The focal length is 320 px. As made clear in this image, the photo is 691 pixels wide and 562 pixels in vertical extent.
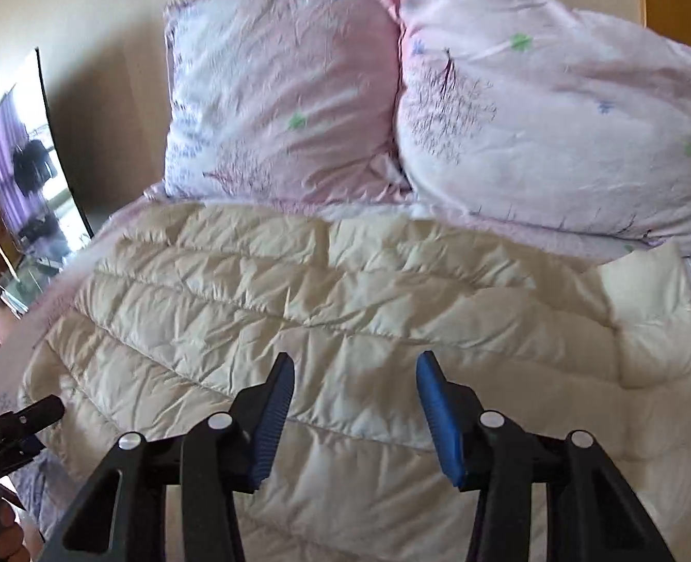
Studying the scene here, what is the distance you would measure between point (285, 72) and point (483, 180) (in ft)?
0.977

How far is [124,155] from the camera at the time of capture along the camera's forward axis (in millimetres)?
652

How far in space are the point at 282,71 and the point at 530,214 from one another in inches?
14.70

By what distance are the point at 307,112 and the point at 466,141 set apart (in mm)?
207

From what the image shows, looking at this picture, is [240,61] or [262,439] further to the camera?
[240,61]

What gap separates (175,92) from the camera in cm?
42.1

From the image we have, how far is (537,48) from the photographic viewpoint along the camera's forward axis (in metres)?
0.210

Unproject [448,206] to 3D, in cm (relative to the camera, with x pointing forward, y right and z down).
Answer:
(38.9, 13.3, -9.7)

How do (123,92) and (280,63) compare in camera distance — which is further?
(123,92)

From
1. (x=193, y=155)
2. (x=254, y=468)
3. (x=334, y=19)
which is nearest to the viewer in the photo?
(x=254, y=468)

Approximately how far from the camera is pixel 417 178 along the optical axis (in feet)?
1.289

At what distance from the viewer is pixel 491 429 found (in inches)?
2.67

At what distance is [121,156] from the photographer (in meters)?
0.655

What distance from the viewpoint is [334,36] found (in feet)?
1.075

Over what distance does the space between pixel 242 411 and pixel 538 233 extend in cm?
35.9

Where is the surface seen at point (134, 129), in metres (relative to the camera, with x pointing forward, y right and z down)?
(0.600, -0.533, -0.380)

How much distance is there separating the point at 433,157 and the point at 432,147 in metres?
0.013

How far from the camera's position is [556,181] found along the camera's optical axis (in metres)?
0.292

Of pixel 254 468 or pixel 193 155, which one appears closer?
pixel 254 468

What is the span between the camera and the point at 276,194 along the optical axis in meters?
0.427

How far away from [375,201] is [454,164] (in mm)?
118

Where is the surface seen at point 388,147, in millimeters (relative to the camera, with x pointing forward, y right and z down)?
(411, 58, -185)

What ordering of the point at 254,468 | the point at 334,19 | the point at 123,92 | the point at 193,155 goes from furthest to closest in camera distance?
the point at 123,92 → the point at 193,155 → the point at 334,19 → the point at 254,468
